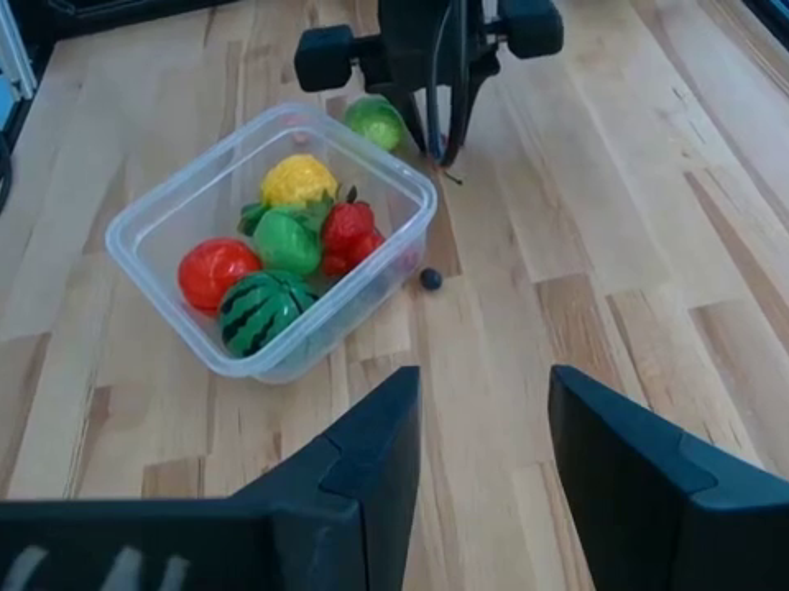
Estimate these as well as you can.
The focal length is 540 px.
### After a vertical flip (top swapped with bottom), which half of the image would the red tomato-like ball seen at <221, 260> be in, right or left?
Left

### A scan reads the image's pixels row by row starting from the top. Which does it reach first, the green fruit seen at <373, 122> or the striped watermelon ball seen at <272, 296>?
The green fruit

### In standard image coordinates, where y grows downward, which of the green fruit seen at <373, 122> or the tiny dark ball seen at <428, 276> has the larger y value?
The tiny dark ball

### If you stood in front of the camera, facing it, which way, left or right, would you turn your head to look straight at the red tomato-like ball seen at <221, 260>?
Right

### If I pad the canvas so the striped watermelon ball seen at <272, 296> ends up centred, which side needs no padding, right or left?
Right

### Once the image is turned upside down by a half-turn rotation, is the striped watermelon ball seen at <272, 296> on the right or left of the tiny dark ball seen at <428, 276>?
Right

